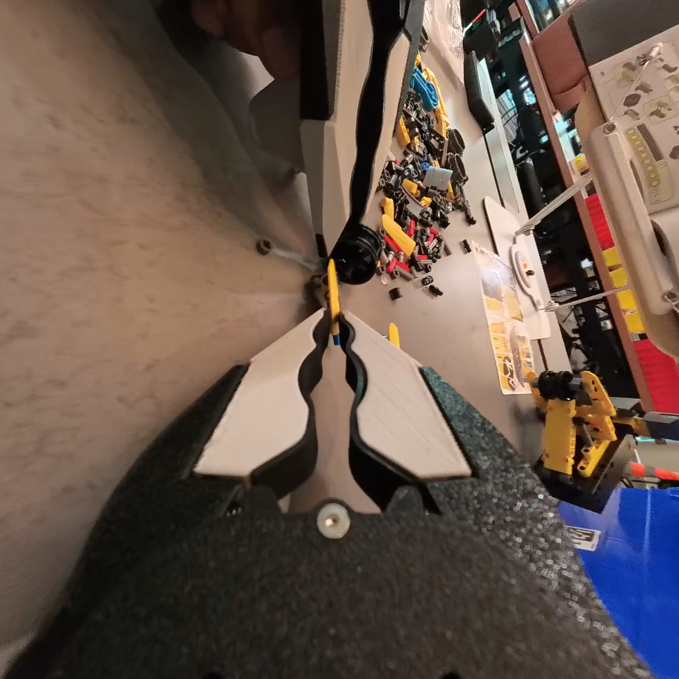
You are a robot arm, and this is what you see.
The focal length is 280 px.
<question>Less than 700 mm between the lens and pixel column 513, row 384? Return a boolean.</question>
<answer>True</answer>
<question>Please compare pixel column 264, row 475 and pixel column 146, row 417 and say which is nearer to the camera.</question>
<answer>Pixel column 264, row 475.</answer>
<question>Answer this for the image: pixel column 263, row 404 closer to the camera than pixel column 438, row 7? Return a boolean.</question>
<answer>True</answer>
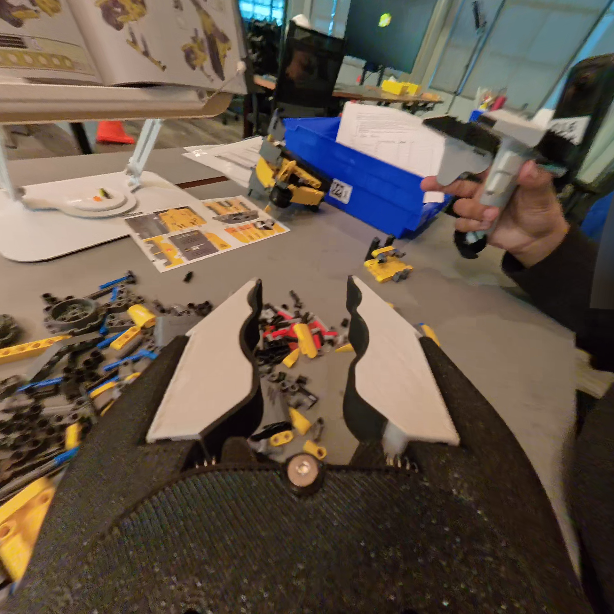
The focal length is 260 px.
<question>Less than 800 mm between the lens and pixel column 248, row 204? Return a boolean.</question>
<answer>True</answer>
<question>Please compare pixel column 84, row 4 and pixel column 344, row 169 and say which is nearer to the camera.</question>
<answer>Pixel column 84, row 4.</answer>
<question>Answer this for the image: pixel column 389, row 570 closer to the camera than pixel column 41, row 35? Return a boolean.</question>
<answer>True</answer>
